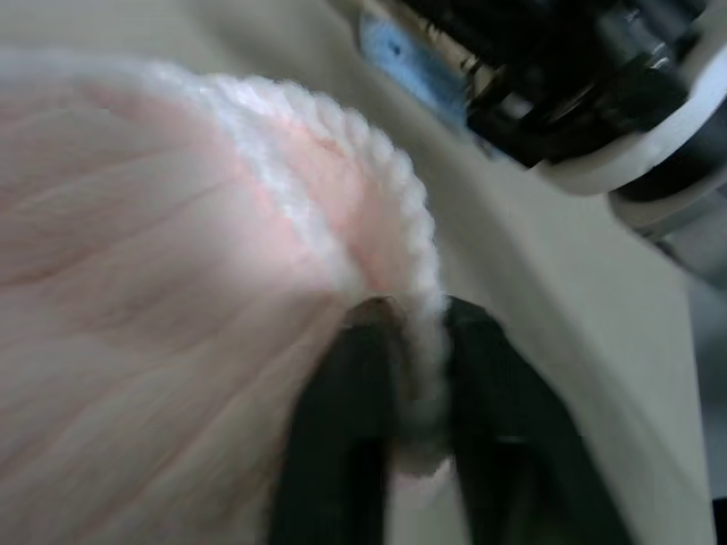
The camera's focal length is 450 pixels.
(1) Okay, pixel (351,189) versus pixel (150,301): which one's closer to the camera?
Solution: Pixel (150,301)
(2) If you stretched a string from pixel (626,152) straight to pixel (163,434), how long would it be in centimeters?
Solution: Approx. 13.0 cm
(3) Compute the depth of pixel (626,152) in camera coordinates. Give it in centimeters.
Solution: Approx. 12.1 cm
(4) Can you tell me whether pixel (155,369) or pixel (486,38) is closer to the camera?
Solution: Pixel (155,369)
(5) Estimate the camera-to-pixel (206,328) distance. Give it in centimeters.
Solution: Approx. 9.1 cm
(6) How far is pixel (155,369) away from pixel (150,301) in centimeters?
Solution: Approx. 1.4 cm
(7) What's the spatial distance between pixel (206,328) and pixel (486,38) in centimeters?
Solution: Approx. 10.5 cm
